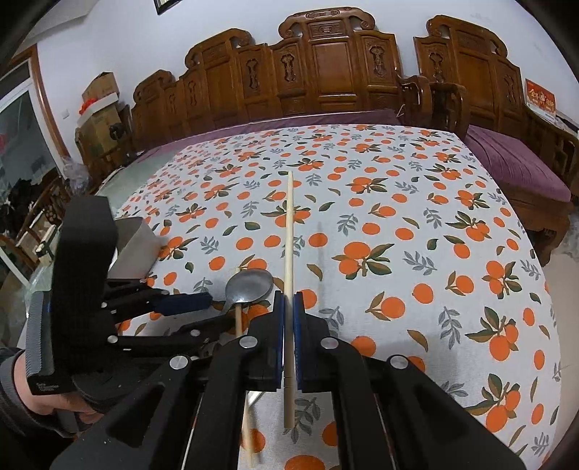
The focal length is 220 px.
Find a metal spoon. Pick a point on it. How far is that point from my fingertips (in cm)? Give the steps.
Where the fingertips would meet: at (289, 305), depth ≈ 12.9 cm
Metal spoon: at (248, 286), depth ≈ 21.2 cm
Forward = object depth − fingertip depth = 21.2 − 12.9 = 8.3 cm
Right of the fingertips ≈ -4.0 cm
Down from the fingertips ≈ 0.5 cm
Total distance = √(forward² + right² + down²) = √(8.3² + (-4.0)² + 0.5²) = 9.2 cm
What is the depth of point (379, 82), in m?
0.83
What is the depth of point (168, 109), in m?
1.29
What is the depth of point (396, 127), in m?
0.46
